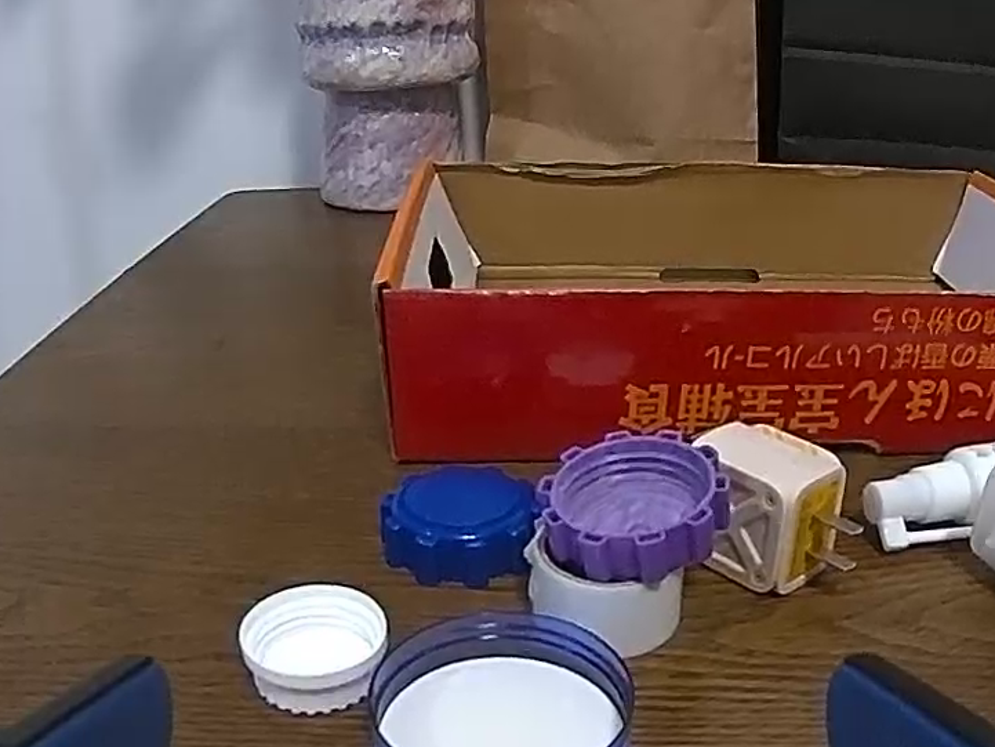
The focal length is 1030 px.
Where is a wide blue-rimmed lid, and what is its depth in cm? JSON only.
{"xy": [545, 682], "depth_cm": 27.7}
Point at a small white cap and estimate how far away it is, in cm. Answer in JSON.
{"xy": [315, 645], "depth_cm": 28.0}
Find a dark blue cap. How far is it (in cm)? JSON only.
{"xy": [453, 526], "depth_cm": 33.0}
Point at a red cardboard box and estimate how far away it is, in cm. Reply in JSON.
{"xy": [552, 308], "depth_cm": 37.3}
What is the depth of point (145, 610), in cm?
31.9
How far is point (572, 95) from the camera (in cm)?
76.6
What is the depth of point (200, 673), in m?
0.293
